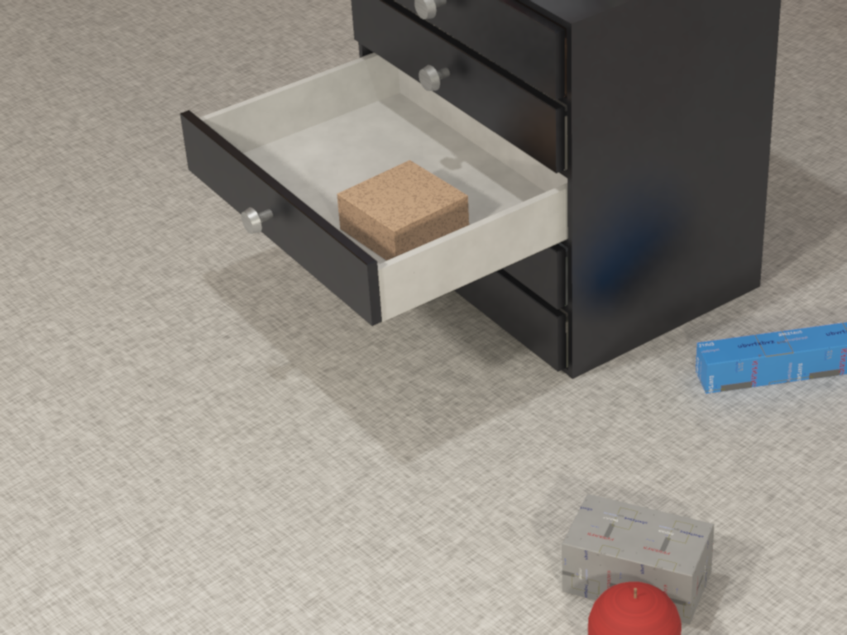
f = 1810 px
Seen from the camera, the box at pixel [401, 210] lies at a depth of 1.84 m.
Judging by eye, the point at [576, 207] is 1.84 m from the camera.
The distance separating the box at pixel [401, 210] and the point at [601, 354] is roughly 0.29 m.
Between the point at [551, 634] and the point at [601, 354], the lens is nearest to the point at [551, 634].
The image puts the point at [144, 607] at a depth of 1.72 m.
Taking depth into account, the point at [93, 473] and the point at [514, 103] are 0.58 m apart.
